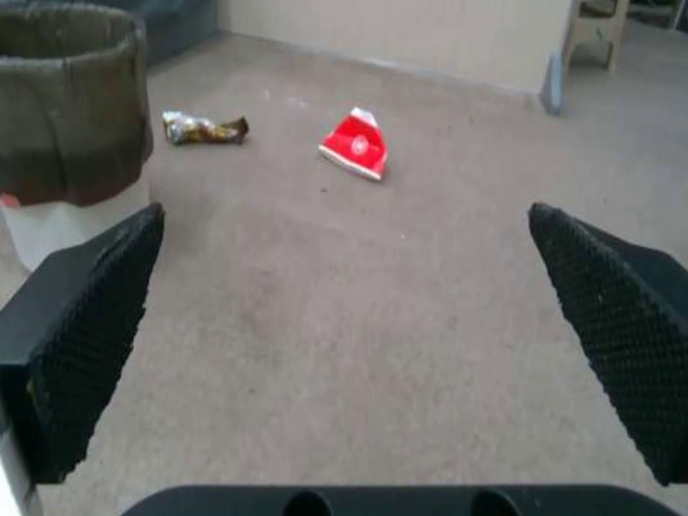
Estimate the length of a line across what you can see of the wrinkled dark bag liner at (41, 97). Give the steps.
Real span ≈ 28.0 cm
Edge pixels: (35, 3), (49, 201)
Span in the image = √((49 - 35)² + (201 - 3)²) = 198 px
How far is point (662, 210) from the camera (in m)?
0.869
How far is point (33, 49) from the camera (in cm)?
64.0
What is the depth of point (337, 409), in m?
0.479
